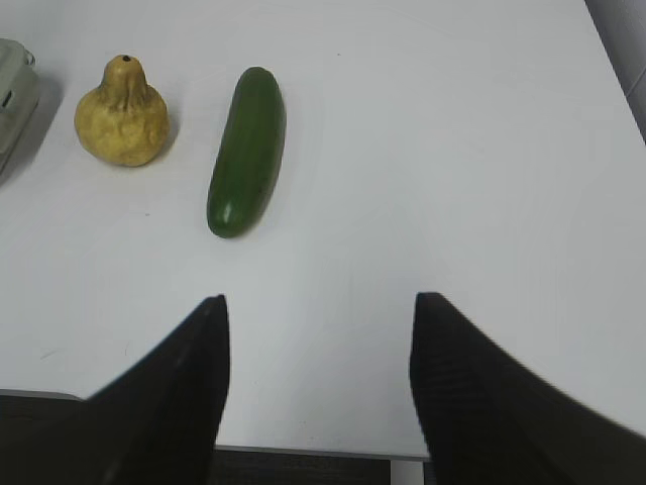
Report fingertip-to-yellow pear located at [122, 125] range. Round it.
About 33 cm

